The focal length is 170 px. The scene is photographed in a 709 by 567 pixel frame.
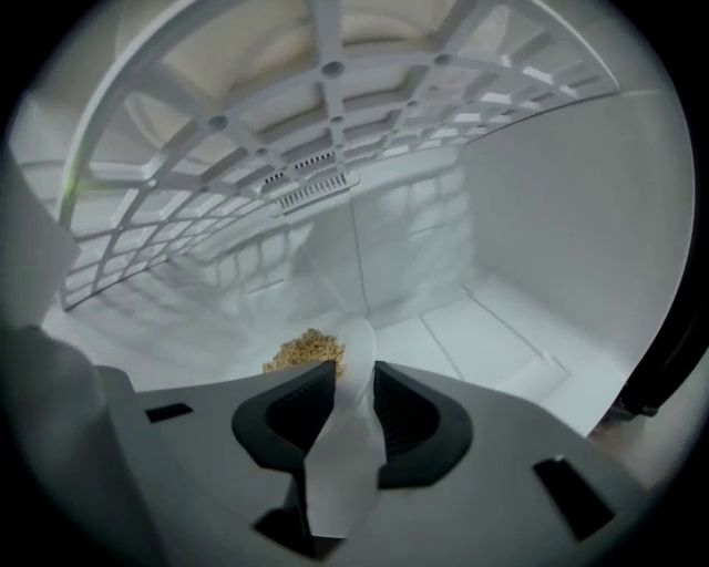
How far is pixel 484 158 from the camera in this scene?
0.115 metres

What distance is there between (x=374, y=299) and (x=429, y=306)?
0.065 m

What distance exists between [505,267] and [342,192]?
0.625ft

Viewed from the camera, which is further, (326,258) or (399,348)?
(326,258)

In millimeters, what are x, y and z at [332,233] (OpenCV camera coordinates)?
(-24, -51, 175)

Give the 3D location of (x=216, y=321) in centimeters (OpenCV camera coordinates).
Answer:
(-18.1, 5.4, 17.9)

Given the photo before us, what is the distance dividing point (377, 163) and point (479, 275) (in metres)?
0.176

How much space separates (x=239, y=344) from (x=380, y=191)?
0.877 feet

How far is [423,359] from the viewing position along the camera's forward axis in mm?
131

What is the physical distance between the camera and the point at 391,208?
16.8 centimetres

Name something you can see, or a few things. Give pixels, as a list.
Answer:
- wire shelf (278, 145)
- plate (341, 466)

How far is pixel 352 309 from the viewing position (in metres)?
0.204

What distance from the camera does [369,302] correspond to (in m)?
0.201

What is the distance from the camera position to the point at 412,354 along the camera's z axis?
140 millimetres

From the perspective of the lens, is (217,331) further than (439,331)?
Yes

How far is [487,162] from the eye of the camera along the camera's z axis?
11.3 centimetres

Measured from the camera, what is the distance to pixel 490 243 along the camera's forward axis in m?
0.155

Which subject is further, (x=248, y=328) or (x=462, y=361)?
(x=248, y=328)
